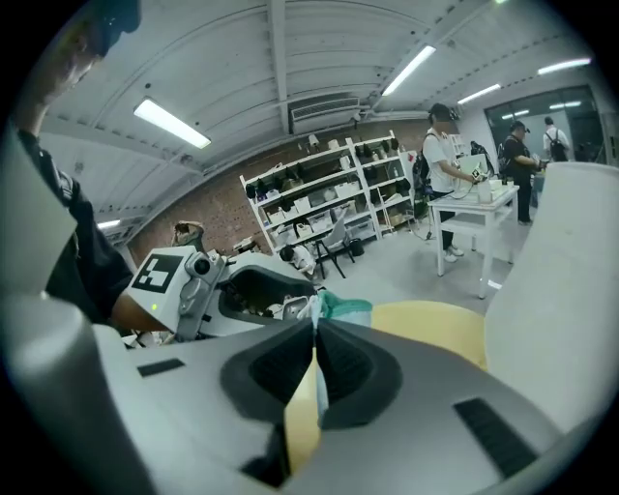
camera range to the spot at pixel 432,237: 204.6 cm
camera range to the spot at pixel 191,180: 254.8 cm
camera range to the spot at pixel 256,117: 195.9 cm
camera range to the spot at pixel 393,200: 266.5 cm
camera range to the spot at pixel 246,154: 260.9 cm
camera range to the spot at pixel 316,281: 225.4 cm
